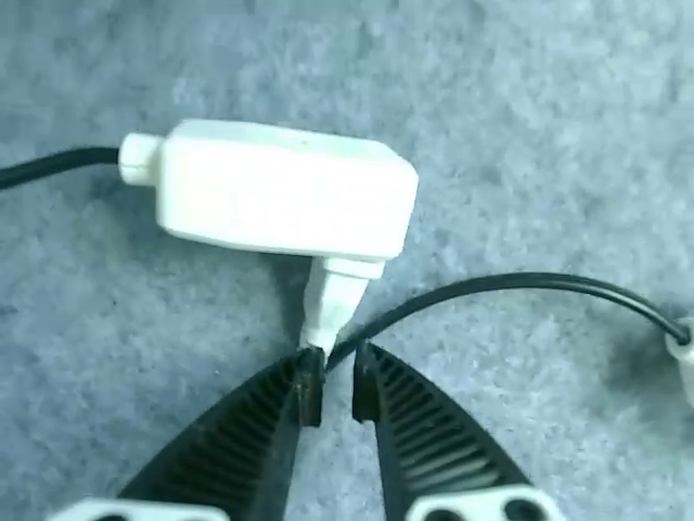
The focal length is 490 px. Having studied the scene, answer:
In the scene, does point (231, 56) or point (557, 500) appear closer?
point (231, 56)

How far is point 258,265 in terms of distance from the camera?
11.3 centimetres

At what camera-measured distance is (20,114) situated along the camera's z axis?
10.0 cm

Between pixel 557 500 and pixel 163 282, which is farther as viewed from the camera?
pixel 557 500

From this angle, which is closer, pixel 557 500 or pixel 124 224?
pixel 124 224

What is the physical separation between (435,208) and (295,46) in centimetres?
4.7

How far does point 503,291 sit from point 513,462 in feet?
0.151

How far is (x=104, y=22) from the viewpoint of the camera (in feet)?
0.319

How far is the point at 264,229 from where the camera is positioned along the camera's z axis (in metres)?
0.087

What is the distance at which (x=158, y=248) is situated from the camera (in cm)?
10.9

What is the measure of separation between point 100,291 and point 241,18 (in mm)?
66

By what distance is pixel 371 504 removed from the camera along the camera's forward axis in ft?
0.438

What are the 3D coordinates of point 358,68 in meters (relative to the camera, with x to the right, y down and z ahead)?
(0.000, -0.041, 0.105)

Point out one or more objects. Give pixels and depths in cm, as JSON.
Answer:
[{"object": "seated plug", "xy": [331, 299], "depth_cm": 10.4}, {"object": "white socket block", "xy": [282, 191], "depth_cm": 8.6}, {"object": "thin lead", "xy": [510, 284], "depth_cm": 11.5}]

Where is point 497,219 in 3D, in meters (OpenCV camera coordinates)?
(0.033, -0.010, 0.117)

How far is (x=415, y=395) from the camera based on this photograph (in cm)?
10.1

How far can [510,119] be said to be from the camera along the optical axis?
111 millimetres

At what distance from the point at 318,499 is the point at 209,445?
0.057 meters
